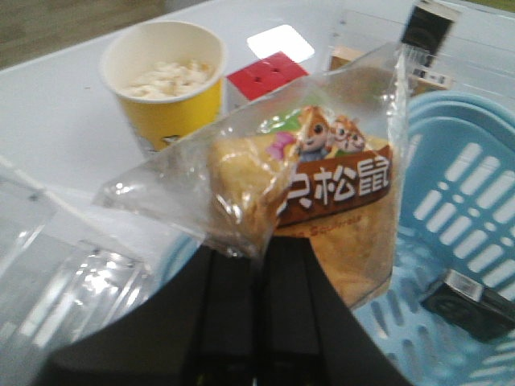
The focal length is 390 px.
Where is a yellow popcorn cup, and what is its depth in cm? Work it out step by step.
Position in the image: (162, 121)
Edge pixels: (119, 103), (225, 45)
Size in the image = √((225 − 119)² + (103 − 45)²) = 121 px
Actual size ≈ 11.4 cm
Distance from the camera = focal length × actual size ÷ size in the image = 390 × 11.4 ÷ 121 = 36.7 cm
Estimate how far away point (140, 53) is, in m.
0.396
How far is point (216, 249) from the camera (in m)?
0.104
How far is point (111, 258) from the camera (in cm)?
45.2
